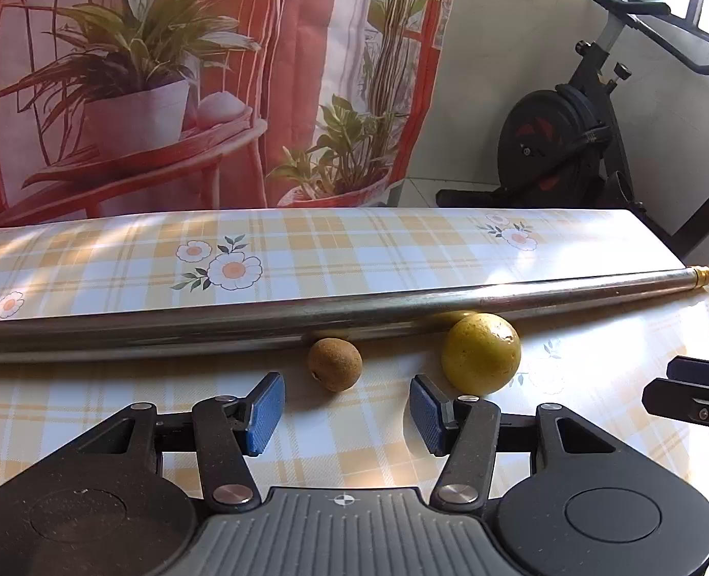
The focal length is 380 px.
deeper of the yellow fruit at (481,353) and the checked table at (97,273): the checked table
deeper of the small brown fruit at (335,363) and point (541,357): point (541,357)
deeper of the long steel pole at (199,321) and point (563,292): point (563,292)
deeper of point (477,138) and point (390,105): point (477,138)
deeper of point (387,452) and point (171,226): point (171,226)
